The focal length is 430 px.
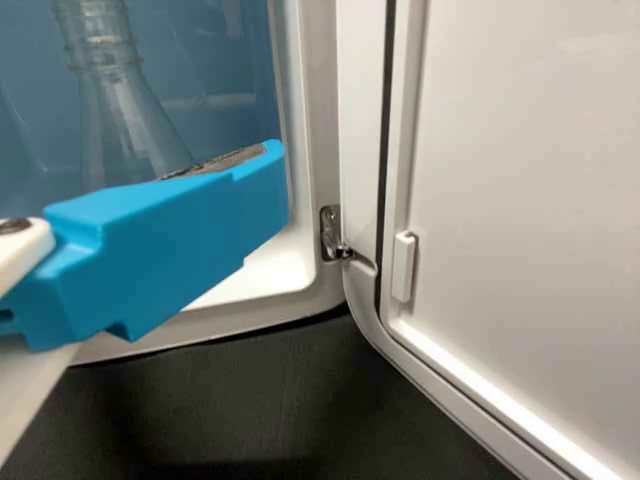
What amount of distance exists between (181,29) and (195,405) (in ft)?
0.908

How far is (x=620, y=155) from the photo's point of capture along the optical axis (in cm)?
11.0

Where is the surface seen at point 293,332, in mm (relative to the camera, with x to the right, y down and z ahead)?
(-13, 54, 256)

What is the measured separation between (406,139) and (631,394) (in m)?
0.107

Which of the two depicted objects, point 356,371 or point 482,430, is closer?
point 482,430

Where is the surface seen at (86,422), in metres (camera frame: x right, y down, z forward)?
(-0.112, 0.089, 0.215)

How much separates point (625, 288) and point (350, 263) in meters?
0.119

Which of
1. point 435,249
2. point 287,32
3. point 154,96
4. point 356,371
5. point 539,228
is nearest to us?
point 539,228

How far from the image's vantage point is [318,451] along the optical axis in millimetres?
197

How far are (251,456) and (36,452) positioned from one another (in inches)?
3.97

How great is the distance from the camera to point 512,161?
0.441 feet

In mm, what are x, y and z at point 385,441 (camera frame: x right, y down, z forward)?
(31, 91, 199)

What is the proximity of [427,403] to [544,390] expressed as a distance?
68 mm

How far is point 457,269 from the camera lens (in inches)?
6.65

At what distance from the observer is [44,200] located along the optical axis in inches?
14.69

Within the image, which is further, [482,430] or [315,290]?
[315,290]

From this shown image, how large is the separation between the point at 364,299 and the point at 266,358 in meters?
0.066

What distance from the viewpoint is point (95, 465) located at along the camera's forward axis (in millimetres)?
197

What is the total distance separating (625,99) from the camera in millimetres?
105

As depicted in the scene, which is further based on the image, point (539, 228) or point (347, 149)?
point (347, 149)

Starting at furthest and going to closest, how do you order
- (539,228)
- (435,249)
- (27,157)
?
(27,157) > (435,249) > (539,228)

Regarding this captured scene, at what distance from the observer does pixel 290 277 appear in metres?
0.253

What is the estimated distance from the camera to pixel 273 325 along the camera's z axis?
0.263 meters
